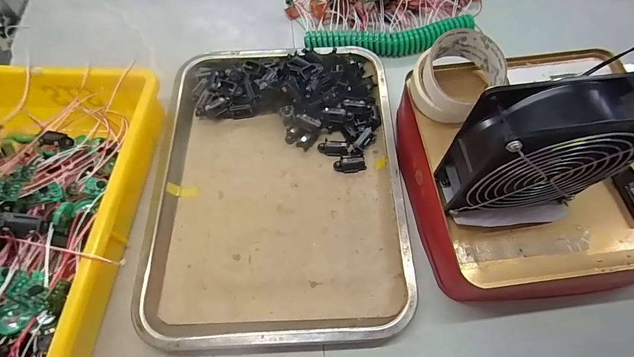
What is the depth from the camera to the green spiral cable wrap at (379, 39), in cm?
46.7
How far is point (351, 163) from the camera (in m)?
0.38
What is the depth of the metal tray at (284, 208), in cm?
37.9
